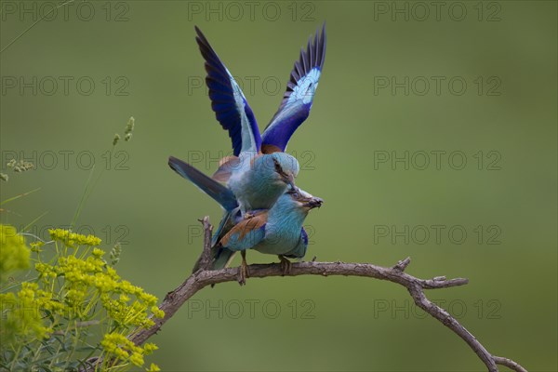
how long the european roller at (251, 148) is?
0.29 meters
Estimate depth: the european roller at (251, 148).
1.71 meters
